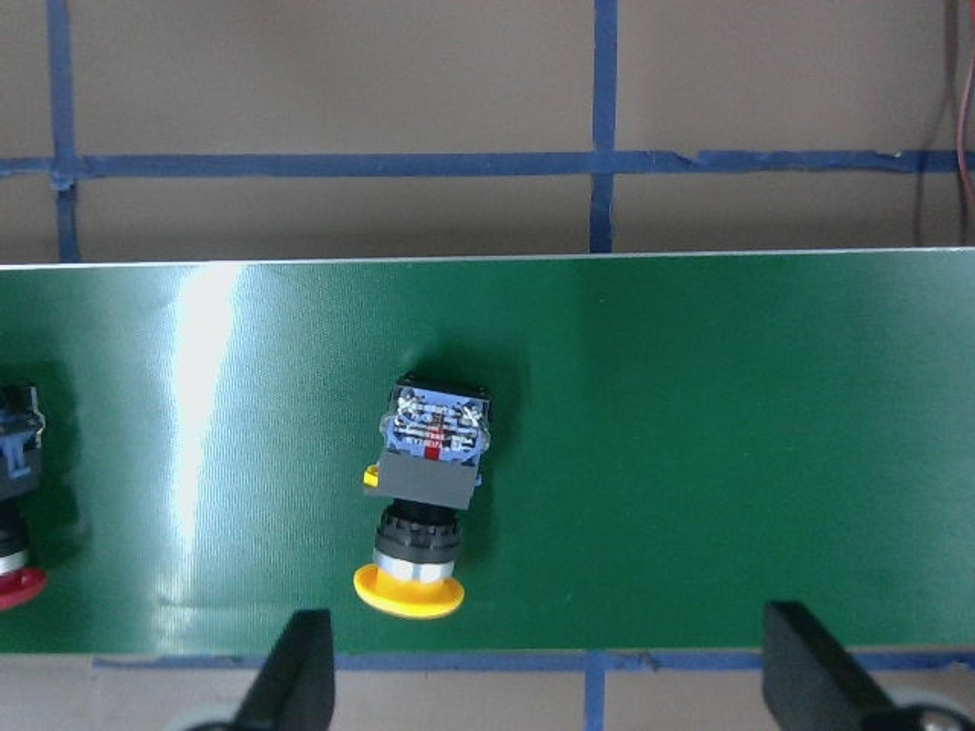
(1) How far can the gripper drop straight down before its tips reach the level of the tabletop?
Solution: The drop is 0.104 meters.
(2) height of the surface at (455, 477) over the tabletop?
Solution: Its height is 0.020 meters.
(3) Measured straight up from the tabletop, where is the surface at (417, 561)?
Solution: It's 0.023 meters up.
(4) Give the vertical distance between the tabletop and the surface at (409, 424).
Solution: Its height is 0.018 meters.
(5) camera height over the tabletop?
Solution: It's 0.256 meters up.
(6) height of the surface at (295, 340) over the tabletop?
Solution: It's 0.000 meters up.
